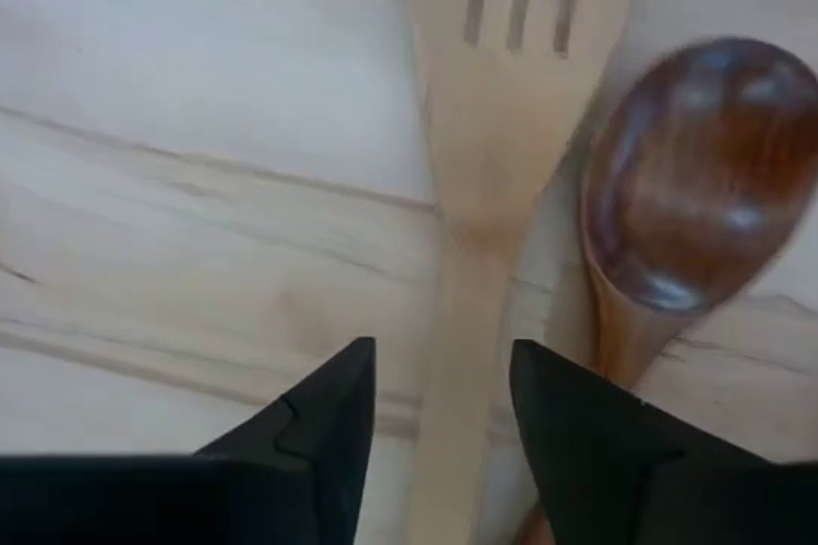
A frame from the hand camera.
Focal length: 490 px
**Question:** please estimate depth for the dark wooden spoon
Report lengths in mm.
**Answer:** 122

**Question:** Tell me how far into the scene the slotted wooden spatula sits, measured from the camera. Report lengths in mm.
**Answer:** 142

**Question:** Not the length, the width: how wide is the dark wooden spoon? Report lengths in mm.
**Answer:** 54

